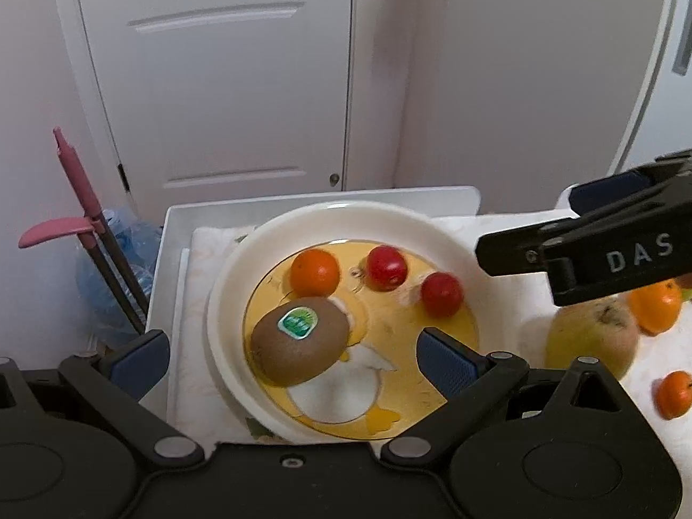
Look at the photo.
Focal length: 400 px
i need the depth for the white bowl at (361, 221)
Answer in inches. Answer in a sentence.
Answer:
The camera sees the white bowl at (361, 221) at a depth of 12.3 inches.
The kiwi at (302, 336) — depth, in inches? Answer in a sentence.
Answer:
In this image, the depth of the kiwi at (302, 336) is roughly 8.5 inches.
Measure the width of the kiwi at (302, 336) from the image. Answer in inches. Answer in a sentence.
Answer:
A grasp on the kiwi at (302, 336) requires a jaw opening of about 2.5 inches.
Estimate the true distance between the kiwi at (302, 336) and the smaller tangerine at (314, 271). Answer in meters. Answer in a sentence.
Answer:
The distance from the kiwi at (302, 336) to the smaller tangerine at (314, 271) is 0.056 meters.
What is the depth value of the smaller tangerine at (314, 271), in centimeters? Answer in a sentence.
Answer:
The smaller tangerine at (314, 271) is at a depth of 26.2 centimeters.
